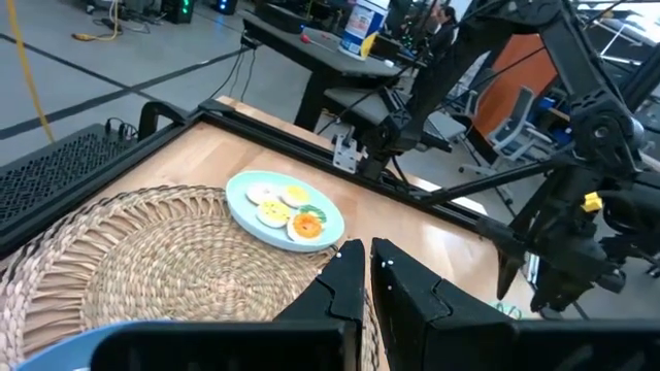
nearer of pixel <249, 129> and pixel <310, 306>: Pixel <310, 306>
farther of pixel <342, 148> and pixel <314, 43>: Pixel <314, 43>
depth at pixel <94, 228>: 36.1 cm
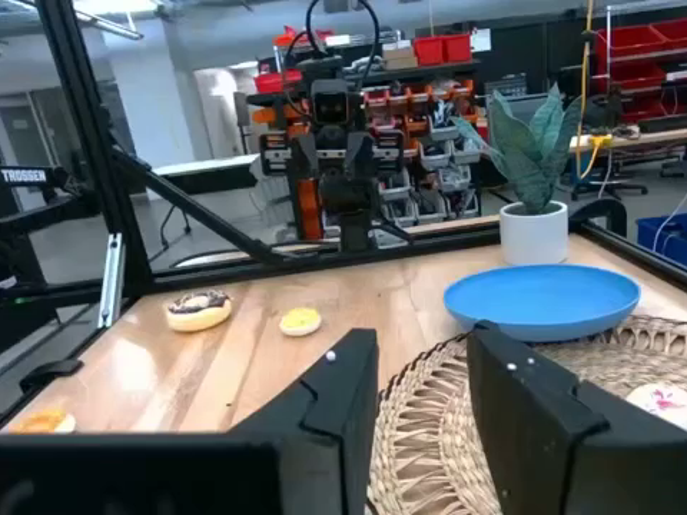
nearer of pixel <471, 472> and pixel <670, 176>: Pixel <471, 472>
farther of pixel <590, 454> and pixel <607, 341>: Pixel <607, 341>
depth at pixel <616, 345>: 41.1 cm
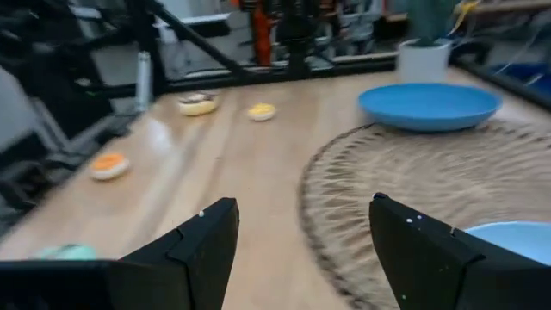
nearer of pixel <188, 164> and pixel <195, 119>: Pixel <188, 164>
farther of pixel <508, 173> and pixel <382, 124>: Pixel <382, 124>
depth at pixel <38, 97>: 65.5 cm
